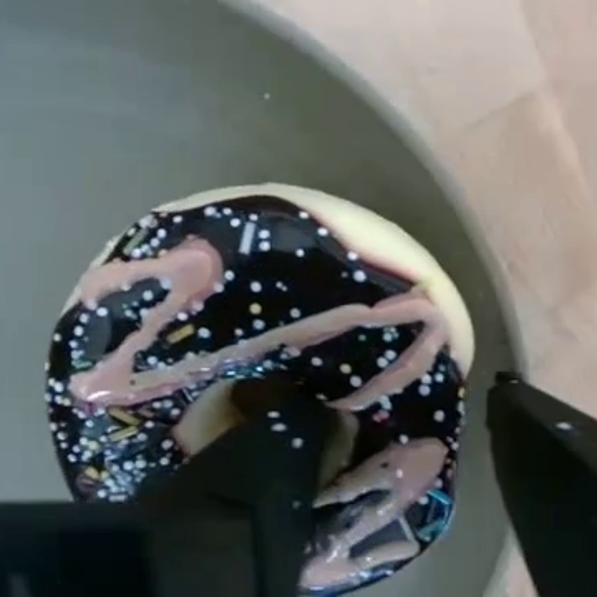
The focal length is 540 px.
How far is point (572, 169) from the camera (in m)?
0.125
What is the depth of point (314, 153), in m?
0.114
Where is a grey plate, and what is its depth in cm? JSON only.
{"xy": [27, 116], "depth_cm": 10.3}
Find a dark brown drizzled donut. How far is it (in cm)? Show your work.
Location: (292, 276)
Endpoints: (57, 330), (461, 392)
Size in the image = sqrt((461 - 57)^2 + (392 - 330)^2) = 409 px
Physical size ≈ 7.4 cm
Distance = focal length * physical size / size in the image = 540 * 7.4 / 409 = 9.8 cm
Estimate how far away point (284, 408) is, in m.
0.085
